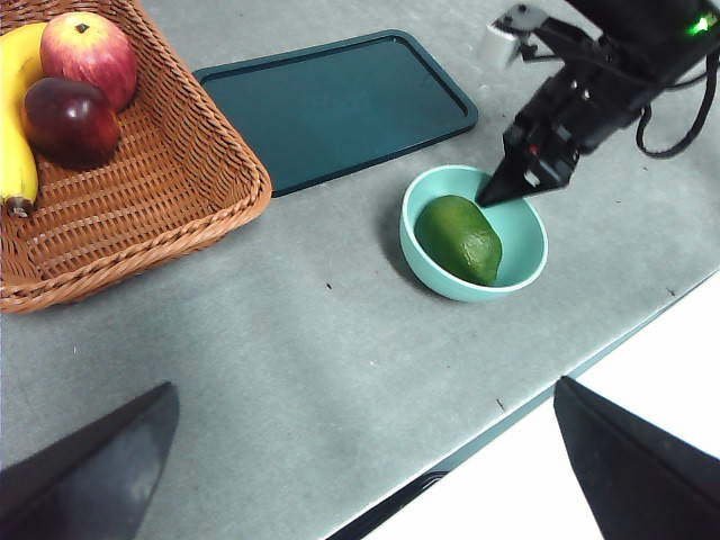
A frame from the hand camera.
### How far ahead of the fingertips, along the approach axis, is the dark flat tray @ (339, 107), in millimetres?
437

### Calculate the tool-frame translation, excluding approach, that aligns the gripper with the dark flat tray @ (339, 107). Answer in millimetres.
31 to the left / 44 up

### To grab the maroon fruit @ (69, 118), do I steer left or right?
left

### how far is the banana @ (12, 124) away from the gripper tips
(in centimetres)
38

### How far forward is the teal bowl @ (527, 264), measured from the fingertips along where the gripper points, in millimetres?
279

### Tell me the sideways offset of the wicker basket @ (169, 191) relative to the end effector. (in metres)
0.16 to the left

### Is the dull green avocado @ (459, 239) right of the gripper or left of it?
right

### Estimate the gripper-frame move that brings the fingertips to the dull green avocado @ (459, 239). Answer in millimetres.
71 to the right / 47 down / 280 forward

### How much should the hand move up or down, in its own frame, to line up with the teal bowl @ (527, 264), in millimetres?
68 down

